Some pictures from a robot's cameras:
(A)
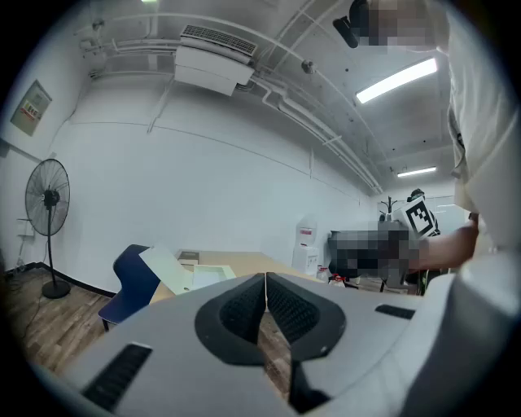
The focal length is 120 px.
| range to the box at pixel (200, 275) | 0.66 meters |
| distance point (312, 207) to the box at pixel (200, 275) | 2.05 meters |
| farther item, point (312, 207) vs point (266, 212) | point (312, 207) |
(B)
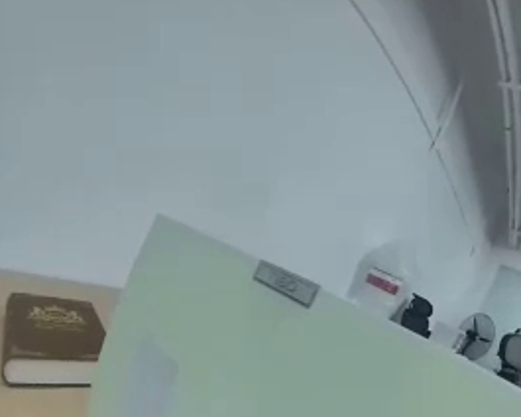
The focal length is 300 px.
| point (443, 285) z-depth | 2.95 meters |
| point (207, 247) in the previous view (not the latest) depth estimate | 1.32 meters |
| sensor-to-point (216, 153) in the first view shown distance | 1.43 meters |
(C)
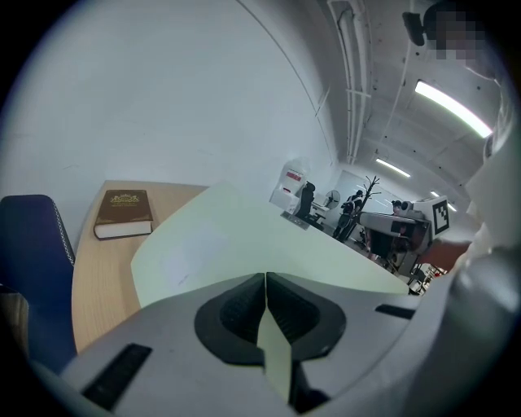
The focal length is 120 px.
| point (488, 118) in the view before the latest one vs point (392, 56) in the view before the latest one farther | point (488, 118) in the view before the latest one |
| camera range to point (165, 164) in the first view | 1.14 meters |
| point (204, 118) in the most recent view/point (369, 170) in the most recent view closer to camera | point (204, 118) in the most recent view |
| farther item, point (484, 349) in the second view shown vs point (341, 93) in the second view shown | point (484, 349) in the second view shown |
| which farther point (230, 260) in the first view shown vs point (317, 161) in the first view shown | point (317, 161) in the first view shown |
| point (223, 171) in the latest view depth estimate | 0.93 meters |
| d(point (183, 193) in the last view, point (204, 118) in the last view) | 0.48 meters |
